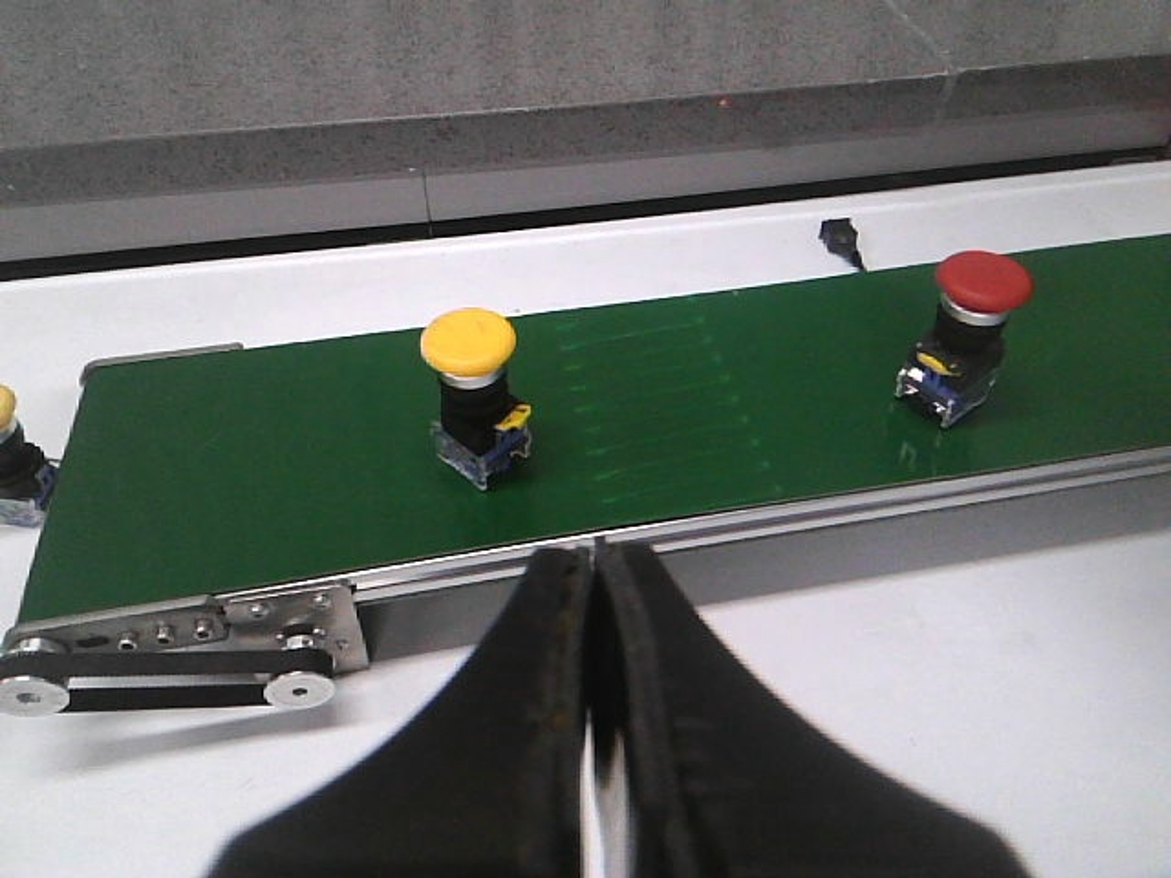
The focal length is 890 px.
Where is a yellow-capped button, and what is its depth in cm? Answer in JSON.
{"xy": [465, 342], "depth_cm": 35.4}
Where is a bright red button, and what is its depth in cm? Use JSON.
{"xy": [985, 282], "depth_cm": 38.2}
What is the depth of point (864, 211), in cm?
66.9
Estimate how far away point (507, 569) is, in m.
0.382
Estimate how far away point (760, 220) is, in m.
0.662
